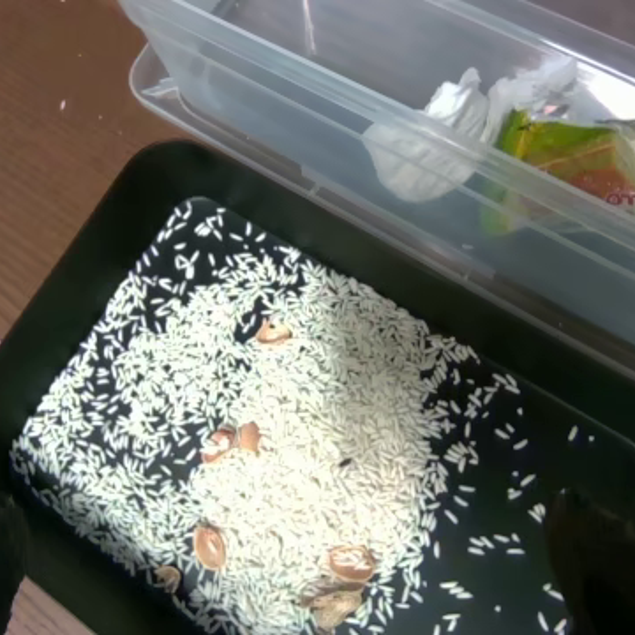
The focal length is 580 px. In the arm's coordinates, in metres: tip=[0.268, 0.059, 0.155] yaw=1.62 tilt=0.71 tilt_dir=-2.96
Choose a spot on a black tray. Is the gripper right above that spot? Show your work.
Black tray: at (177, 173)
Going straight down, the gripper lands at: (319, 486)
Offset right in the image ≈ -0.066 m
Offset up in the image ≈ 0.142 m
Image right, in the arm's axes = (cos(yaw), sin(yaw)) = (cos(1.62), sin(1.62)) = (-0.049, 0.999)
Image up, in the arm's axes = (-sin(yaw), cos(yaw)) = (-0.999, -0.049)
Move = offset right · image right + offset up · image up = -0.066 · (-0.049, 0.999) + 0.142 · (-0.999, -0.049) = (-0.139, -0.073) m
Target = tip + move = (0.268, 0.059) + (-0.139, -0.073) = (0.129, -0.014) m
Length of the move = √((-0.139)² + (-0.073)²) = 0.157 m
Lined up (within 0.02 m)? 0.157 ≥ 0.02, so no
